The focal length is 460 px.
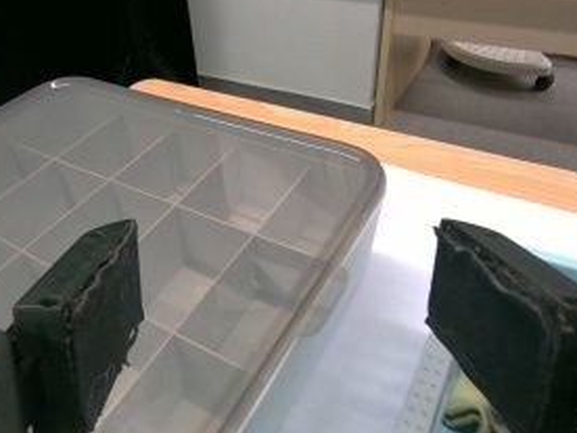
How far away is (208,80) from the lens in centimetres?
179.1

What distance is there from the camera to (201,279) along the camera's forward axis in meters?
0.300

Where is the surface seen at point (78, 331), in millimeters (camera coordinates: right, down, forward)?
(-31, 17, 64)

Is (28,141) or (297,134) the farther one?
(28,141)

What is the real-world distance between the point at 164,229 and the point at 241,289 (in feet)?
0.250

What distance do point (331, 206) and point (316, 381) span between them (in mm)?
103

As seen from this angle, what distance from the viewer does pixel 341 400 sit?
0.837ft

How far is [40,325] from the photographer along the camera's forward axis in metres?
0.062

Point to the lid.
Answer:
[120, 210]

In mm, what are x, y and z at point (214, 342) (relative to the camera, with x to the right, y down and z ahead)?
(-37, 62, 220)

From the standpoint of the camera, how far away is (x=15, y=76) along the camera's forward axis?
4.042 ft

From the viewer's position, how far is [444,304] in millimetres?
94

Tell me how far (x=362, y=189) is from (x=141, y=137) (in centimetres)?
19.4

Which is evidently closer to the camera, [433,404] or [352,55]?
[433,404]

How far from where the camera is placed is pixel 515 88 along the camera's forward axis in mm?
1712

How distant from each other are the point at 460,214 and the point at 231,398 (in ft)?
0.847

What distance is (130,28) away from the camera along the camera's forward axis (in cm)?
139.3
